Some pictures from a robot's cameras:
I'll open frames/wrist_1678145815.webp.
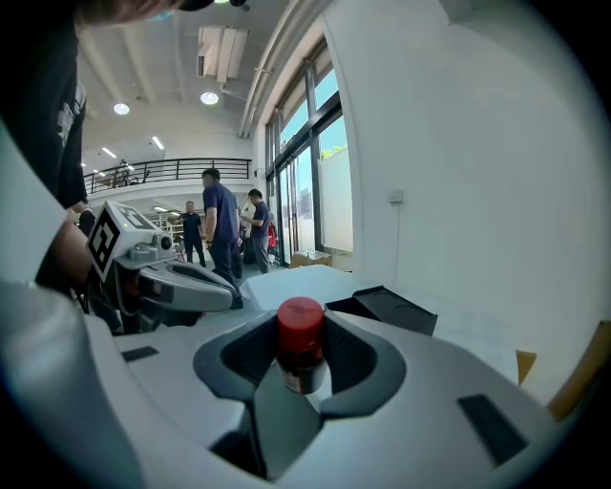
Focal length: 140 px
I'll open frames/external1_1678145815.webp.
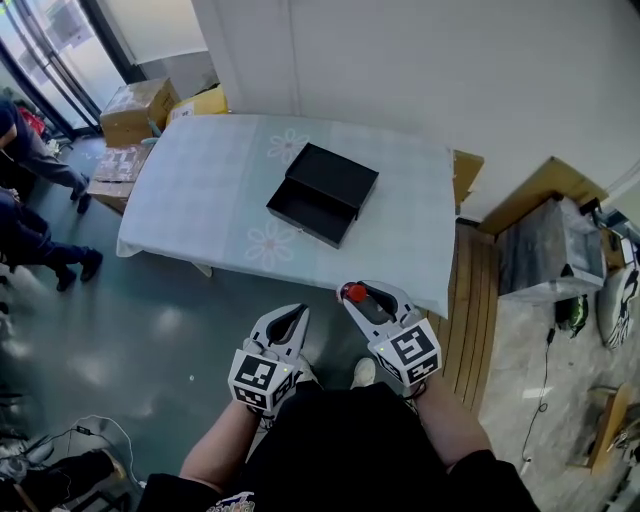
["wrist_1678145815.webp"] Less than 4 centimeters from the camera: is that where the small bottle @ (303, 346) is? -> No
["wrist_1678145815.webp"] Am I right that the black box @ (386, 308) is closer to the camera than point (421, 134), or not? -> Yes
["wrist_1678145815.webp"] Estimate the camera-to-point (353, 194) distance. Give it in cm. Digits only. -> 112.3
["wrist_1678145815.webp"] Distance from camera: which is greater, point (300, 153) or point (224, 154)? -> point (224, 154)
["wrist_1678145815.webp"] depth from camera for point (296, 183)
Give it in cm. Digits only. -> 282.9
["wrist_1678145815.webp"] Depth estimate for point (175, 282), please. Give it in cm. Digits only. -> 10.9
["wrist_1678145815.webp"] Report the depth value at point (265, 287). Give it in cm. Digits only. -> 75.9
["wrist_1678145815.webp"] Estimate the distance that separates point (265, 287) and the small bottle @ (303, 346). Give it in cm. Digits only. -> 73.0
